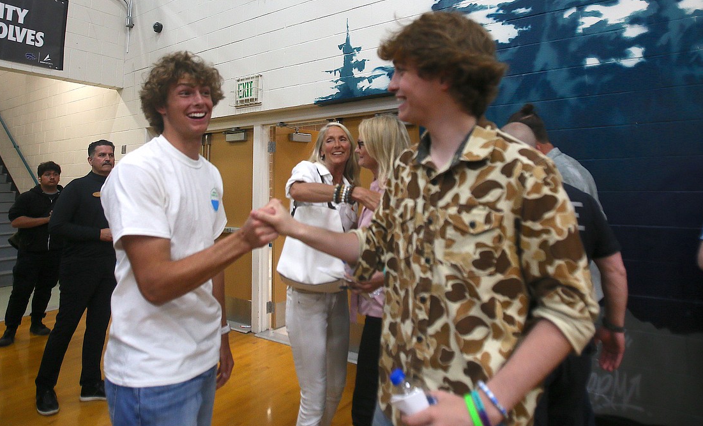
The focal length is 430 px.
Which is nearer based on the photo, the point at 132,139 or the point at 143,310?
the point at 143,310

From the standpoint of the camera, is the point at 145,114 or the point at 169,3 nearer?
the point at 145,114

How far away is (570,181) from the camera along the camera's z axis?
2100mm

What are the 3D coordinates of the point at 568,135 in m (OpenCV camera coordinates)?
(1.30, -0.47, 2.59)

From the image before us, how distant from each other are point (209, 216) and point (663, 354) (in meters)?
2.50

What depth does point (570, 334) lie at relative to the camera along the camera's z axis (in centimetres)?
72

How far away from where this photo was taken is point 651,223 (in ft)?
7.77

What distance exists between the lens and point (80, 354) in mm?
3707

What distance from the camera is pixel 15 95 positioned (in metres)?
7.64

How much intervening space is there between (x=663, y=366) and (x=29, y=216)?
16.4 ft

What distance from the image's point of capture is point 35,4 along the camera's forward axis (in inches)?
180

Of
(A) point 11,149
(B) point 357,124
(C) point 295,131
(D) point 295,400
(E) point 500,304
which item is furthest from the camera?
(A) point 11,149

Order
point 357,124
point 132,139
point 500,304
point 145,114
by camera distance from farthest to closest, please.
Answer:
point 132,139 > point 357,124 > point 145,114 > point 500,304

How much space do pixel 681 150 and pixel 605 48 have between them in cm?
70

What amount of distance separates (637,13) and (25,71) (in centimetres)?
565

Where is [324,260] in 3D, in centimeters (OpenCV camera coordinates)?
(-12, 22, 198)

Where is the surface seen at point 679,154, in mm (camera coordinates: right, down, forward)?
(1733, -310, 2287)

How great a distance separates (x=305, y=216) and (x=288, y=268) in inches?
10.3

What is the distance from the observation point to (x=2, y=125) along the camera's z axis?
785cm

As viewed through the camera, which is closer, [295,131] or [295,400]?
[295,400]

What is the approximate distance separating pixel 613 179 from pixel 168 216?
239cm

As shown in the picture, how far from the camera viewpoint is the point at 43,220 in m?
3.87

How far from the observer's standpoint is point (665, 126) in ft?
7.62
